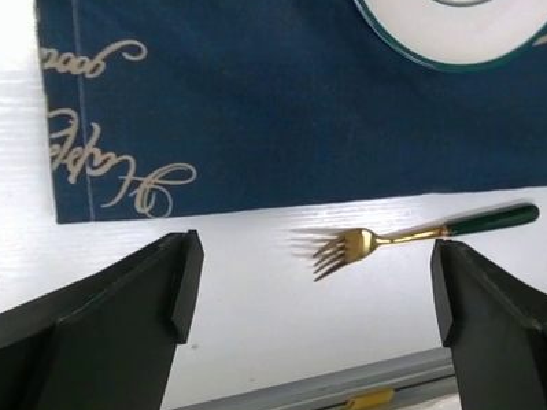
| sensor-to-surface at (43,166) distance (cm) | 29.4 |
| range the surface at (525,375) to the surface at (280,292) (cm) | 28.5 |
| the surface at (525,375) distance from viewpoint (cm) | 8.1 |
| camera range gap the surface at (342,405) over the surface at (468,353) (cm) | 29.6 |
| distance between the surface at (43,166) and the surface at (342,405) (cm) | 27.2 |
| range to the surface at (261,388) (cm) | 38.6 |
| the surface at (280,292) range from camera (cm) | 36.2 |
